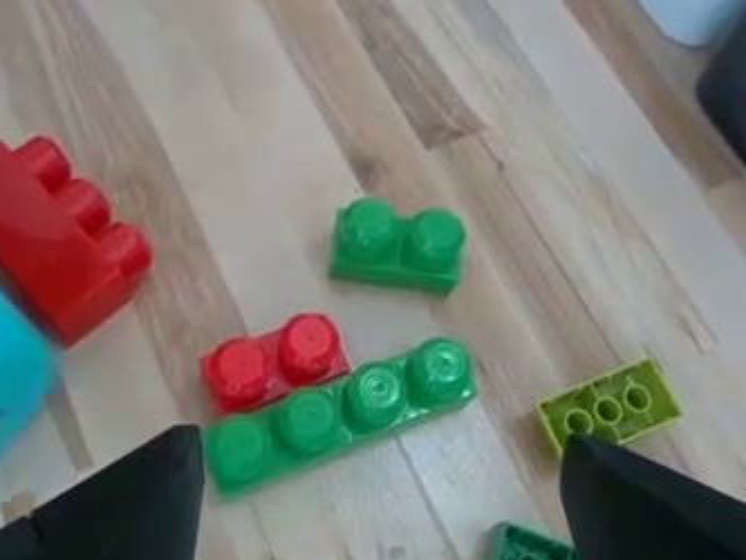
Question: Left/right offset of the green brick at (x=397, y=390) with respect to the end effector?
A. right by 2.4 centimeters
B. left by 2.4 centimeters
Answer: A.

Question: Left/right offset of the lime brick at (x=621, y=406) with respect to the end effector?
A. right by 13.0 centimeters
B. left by 13.0 centimeters
Answer: A.

Question: Estimate the distance between the camera and the green brick at (x=397, y=390).
A. 31.9 centimeters
B. 19.7 centimeters
Answer: A.

Question: How far forward, along the gripper's axis, is the lime brick at (x=621, y=406) from the tips of the jaws?
A. 20.7 centimeters
B. 11.6 centimeters
C. 37.1 centimeters
Answer: A.

